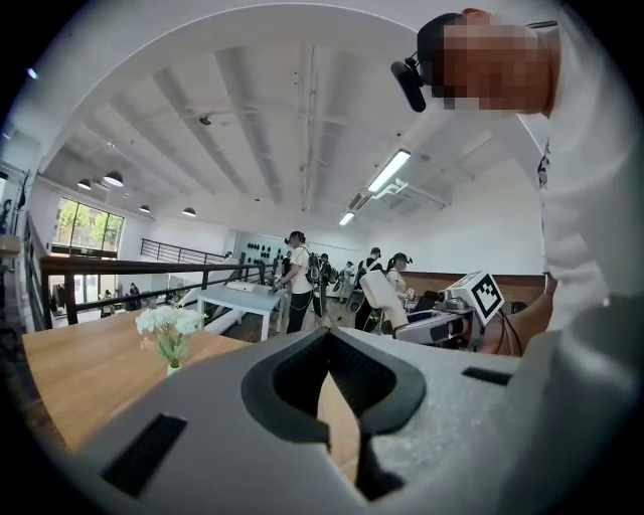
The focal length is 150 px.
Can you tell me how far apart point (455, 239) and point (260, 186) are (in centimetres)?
579.3

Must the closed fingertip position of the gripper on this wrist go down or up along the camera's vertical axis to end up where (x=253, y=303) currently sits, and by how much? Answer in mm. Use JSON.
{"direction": "down", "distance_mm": 433}

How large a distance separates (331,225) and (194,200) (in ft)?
19.662

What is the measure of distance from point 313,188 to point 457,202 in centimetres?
351.2

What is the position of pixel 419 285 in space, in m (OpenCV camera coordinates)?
(2.191, 0.697, 3.164)

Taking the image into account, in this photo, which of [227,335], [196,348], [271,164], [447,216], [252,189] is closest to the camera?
[196,348]

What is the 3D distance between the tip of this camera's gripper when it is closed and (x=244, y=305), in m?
1.488

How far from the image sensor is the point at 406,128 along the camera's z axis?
5.715ft

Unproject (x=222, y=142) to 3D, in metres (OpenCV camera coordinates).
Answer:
(-2.430, -2.705, 2.725)

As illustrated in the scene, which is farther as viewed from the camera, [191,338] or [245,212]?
[245,212]

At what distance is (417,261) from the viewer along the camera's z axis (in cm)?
334.0

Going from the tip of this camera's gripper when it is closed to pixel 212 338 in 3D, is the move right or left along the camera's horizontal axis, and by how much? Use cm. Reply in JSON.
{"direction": "left", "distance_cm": 58.2}

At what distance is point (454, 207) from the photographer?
2370 millimetres

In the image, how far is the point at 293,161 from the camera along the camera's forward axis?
3327 millimetres

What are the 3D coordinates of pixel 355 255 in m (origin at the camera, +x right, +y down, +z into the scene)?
(1.168, 0.029, 5.633)

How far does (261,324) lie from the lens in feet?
7.998

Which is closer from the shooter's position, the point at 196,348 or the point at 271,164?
the point at 196,348

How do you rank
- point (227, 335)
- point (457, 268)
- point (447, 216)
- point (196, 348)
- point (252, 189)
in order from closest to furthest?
1. point (196, 348)
2. point (227, 335)
3. point (457, 268)
4. point (447, 216)
5. point (252, 189)

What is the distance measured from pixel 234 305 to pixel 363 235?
5266 mm

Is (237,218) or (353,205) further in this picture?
(237,218)

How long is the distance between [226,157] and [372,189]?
3.918 metres

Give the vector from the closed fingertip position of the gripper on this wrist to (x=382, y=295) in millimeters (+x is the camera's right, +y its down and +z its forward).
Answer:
(76, 4, 97)

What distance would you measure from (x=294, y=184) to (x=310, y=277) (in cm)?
368.6

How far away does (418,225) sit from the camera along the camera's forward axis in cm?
341.6

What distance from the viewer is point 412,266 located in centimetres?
347.2

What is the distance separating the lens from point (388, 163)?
200.0 cm

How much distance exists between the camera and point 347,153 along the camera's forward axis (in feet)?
8.741
